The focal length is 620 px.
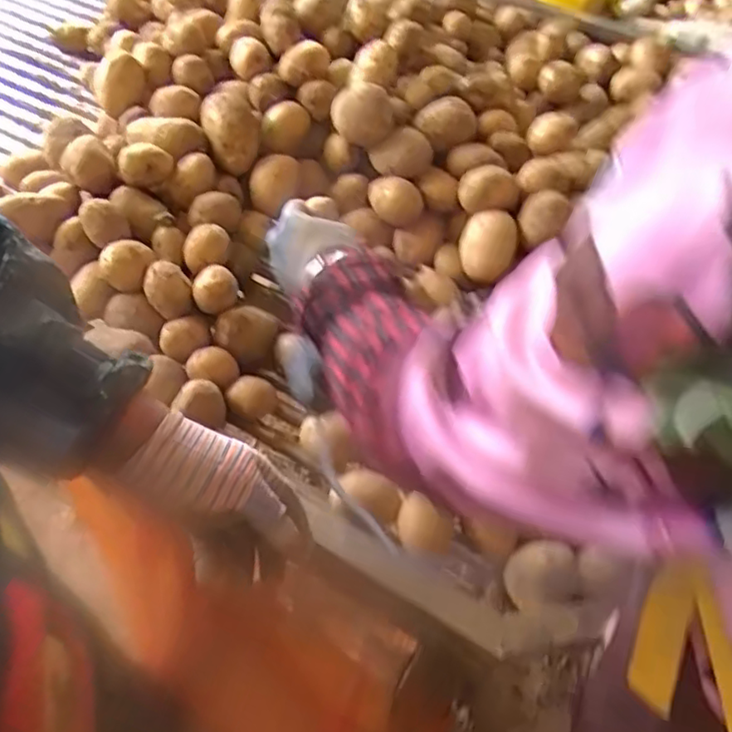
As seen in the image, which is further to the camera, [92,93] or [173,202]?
[92,93]

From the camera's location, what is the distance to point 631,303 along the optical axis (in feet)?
0.630

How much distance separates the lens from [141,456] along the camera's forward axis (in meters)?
0.403

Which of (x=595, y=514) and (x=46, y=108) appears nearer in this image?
(x=595, y=514)

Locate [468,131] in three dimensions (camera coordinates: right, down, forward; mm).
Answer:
(122, -279, 749)

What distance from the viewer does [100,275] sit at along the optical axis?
0.631m

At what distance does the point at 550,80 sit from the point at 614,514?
2.757 ft

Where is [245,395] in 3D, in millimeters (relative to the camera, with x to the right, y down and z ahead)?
(-118, 29, 607)

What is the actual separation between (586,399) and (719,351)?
5.2cm

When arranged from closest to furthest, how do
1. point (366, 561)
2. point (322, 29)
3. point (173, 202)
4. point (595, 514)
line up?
point (595, 514) → point (366, 561) → point (173, 202) → point (322, 29)

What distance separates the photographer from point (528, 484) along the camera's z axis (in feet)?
0.856

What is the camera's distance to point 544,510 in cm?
26.3

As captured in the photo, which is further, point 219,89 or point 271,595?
point 271,595

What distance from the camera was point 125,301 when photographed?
24.74 inches

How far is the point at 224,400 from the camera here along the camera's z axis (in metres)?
0.591

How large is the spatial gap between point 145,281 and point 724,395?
55.2cm

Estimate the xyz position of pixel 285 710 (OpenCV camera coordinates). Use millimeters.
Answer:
(-113, 481, 868)

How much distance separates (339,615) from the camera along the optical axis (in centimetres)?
86.0

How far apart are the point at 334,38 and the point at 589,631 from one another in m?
0.748

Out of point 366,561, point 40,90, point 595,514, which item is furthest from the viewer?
point 40,90

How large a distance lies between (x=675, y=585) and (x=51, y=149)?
79.5 cm

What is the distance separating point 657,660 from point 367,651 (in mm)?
552

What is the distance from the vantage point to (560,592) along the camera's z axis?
491 millimetres
